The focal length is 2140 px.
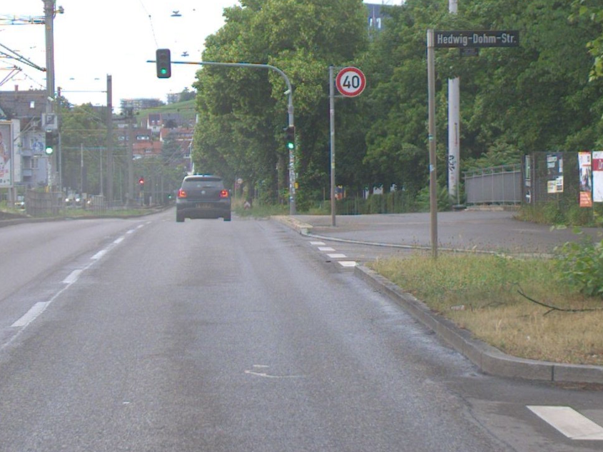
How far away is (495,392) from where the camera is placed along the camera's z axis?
42.2ft

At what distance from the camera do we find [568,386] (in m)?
13.3

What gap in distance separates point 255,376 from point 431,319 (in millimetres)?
4858

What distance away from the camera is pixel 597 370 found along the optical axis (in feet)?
43.5

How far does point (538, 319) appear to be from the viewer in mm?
16238

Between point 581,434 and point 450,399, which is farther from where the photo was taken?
point 450,399

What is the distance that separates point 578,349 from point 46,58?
64733 mm

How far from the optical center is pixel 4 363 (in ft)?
47.6

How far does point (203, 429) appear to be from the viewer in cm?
1112

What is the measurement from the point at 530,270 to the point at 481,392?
8.80 metres

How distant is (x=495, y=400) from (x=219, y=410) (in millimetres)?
1721

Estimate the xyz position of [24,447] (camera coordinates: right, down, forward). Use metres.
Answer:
(-1.36, 1.08, 10.51)

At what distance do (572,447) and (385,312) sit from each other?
341 inches

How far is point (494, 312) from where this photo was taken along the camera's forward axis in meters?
17.0

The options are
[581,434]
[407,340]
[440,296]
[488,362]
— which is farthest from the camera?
[440,296]

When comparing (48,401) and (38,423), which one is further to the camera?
(48,401)

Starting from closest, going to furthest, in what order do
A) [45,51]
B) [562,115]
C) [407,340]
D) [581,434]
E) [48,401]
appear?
[581,434] → [48,401] → [407,340] → [562,115] → [45,51]

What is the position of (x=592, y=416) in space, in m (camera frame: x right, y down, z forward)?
(1.59, 1.03, 11.83)

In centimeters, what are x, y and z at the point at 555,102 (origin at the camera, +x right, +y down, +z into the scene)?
(567, -274, 4814)

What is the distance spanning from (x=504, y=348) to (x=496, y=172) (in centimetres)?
5623

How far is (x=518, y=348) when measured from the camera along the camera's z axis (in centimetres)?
1433

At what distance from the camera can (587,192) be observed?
156 feet

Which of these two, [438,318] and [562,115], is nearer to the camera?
[438,318]
